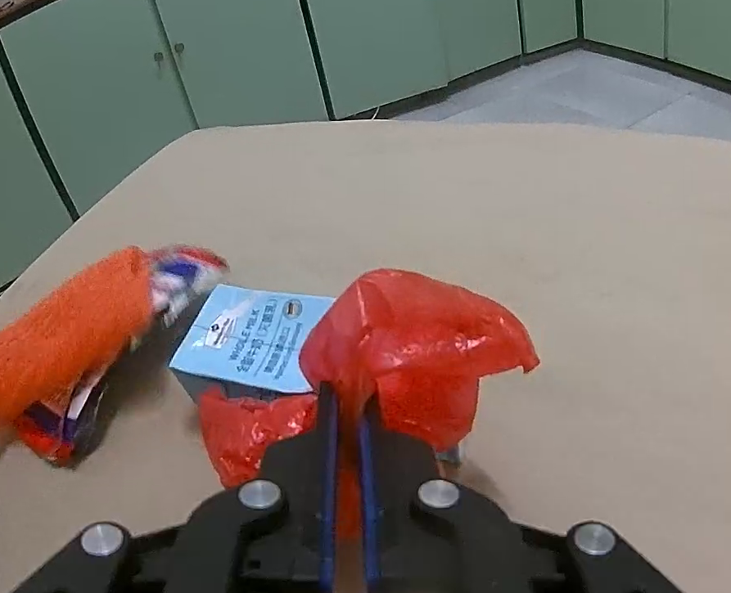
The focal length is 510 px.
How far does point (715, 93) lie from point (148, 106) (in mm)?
1982

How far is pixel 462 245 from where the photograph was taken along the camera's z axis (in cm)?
26.6

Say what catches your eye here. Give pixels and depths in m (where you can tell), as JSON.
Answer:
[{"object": "crumpled red plastic bag", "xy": [419, 344], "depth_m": 0.115}, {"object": "net", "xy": [58, 344]}, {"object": "tan table", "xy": [591, 271], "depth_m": 0.233}, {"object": "carton", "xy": [255, 339], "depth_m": 0.200}]

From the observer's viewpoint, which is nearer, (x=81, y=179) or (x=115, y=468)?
(x=115, y=468)

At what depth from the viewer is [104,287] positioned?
229mm

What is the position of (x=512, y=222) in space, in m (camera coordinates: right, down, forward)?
(0.083, -0.042, 0.274)

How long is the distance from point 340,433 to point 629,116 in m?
1.677

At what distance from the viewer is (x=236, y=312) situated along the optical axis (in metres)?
0.211

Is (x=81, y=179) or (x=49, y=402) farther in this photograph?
(x=81, y=179)

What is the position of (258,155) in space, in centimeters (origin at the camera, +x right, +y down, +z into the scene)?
(-8.9, -11.7, 40.2)

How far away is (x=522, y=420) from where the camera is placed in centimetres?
18.2

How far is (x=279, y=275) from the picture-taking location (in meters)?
0.276

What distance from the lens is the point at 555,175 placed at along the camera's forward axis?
0.989 ft

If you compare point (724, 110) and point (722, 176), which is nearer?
point (722, 176)

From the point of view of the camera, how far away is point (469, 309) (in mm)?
124

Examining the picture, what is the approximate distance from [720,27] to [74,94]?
7.185ft

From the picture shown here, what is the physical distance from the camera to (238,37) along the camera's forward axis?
126.3cm

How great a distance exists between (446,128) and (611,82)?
168.1 cm
